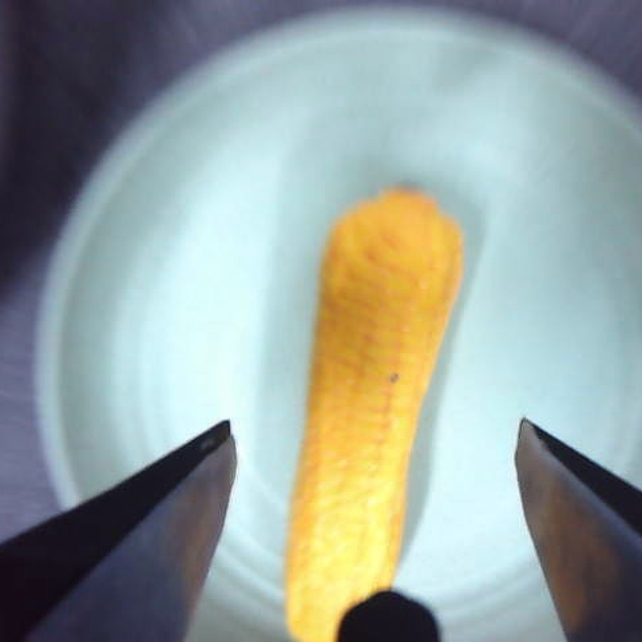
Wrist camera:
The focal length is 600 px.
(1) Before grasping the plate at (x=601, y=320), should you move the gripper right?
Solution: yes
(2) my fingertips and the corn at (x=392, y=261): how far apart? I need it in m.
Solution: 0.046 meters
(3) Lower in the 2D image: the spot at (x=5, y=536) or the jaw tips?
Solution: the spot at (x=5, y=536)
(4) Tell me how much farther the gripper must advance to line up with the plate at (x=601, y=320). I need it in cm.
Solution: 6.4 centimeters
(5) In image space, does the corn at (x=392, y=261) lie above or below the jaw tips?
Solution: above
